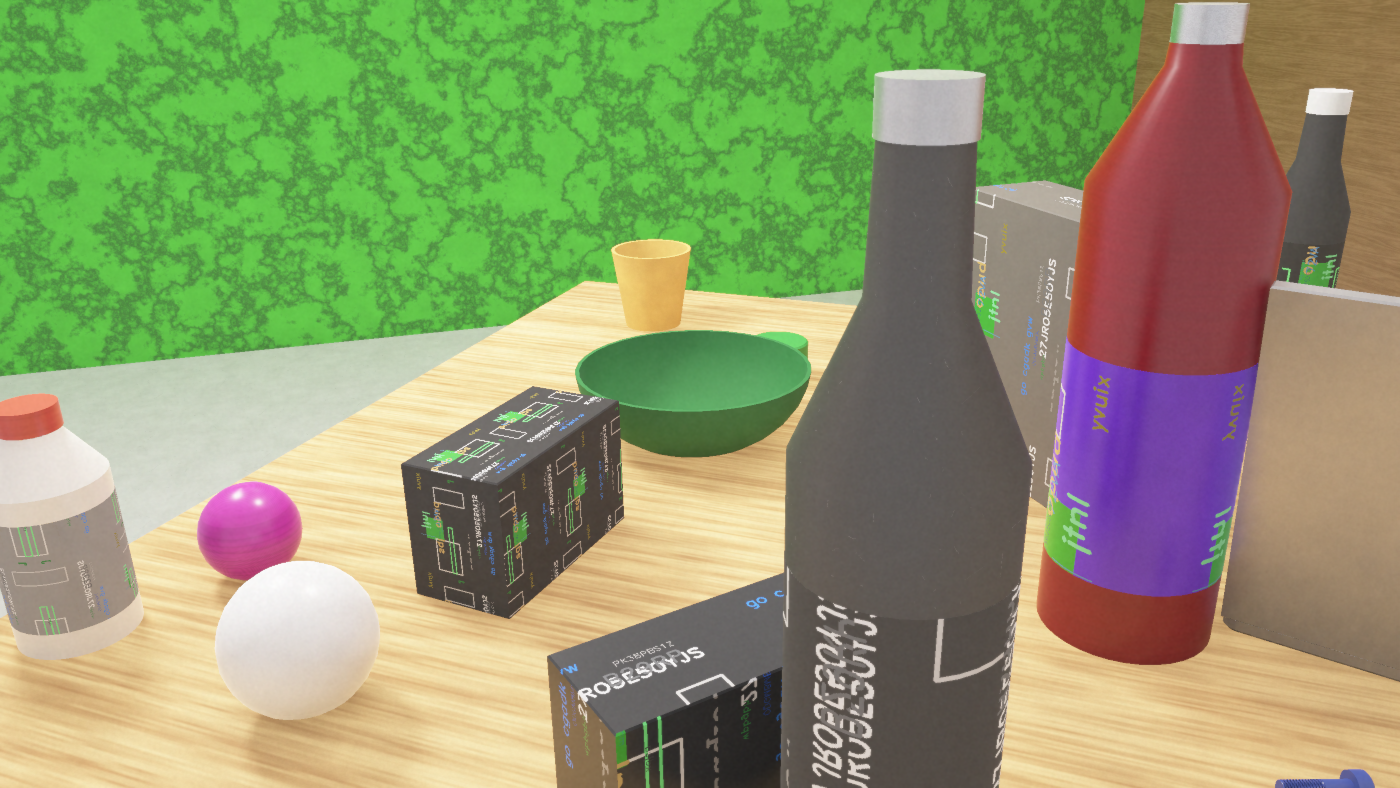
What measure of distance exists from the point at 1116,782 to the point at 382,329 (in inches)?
132.76

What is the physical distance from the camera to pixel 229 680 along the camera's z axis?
0.489 metres

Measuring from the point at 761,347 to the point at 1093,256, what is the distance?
38.1cm

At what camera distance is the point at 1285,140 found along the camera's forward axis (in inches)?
135.05

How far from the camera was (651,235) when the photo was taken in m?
3.741

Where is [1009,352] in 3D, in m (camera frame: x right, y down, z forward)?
(0.203, -0.027, 0.718)

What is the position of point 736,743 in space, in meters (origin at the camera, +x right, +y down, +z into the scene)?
(0.014, 0.137, 0.428)

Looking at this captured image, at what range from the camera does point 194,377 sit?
3.274 m

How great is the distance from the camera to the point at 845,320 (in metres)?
1.081

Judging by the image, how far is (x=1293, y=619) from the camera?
54.9 centimetres

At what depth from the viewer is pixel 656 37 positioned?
3514 millimetres

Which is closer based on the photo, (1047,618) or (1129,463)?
(1129,463)

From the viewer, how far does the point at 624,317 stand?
110.1cm

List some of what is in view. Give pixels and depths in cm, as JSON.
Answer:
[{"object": "bowl", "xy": [697, 385], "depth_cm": 87.3}, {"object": "box", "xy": [514, 498], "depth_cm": 58.0}]

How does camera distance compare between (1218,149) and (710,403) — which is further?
(710,403)

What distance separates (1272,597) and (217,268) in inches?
132.98

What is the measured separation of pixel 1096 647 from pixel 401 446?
19.82 inches
